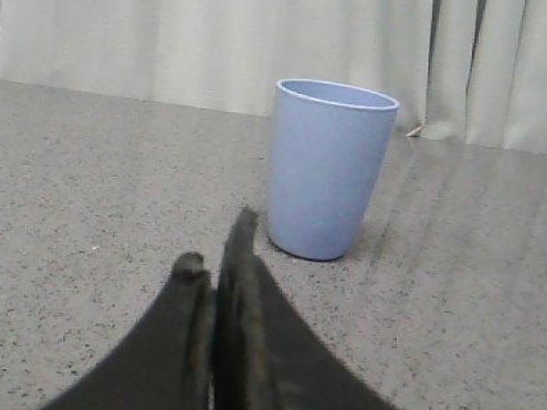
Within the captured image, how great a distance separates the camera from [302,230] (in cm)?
41.7

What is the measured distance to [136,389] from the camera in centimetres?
7.5

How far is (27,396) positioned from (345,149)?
22.0cm

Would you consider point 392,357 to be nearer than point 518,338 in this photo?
Yes

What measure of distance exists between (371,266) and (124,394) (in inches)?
14.63

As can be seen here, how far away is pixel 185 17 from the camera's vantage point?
74.9 centimetres

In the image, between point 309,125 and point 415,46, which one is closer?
point 309,125

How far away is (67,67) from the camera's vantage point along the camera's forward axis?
749 mm

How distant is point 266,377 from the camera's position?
0.262 feet

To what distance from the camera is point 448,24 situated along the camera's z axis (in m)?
0.780

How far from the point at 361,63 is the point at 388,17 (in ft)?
0.203

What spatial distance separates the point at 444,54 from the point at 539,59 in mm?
121

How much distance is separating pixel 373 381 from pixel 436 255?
0.597ft

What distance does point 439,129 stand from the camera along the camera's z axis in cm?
83.6

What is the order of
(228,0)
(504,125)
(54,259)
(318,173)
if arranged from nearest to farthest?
(54,259) < (318,173) < (228,0) < (504,125)

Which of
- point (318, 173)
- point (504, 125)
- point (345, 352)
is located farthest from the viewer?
point (504, 125)

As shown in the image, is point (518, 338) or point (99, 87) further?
point (99, 87)

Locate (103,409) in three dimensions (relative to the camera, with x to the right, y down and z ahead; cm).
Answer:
(-1.8, 2.2, 7.0)

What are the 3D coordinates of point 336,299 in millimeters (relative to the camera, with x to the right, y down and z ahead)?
(36, 54, 384)

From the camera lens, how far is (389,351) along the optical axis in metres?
0.342

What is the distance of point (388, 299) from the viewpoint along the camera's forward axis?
0.395m

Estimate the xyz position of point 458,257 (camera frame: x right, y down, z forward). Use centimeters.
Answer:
(13.1, 3.7, 48.0)

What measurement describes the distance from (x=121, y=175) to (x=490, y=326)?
292mm
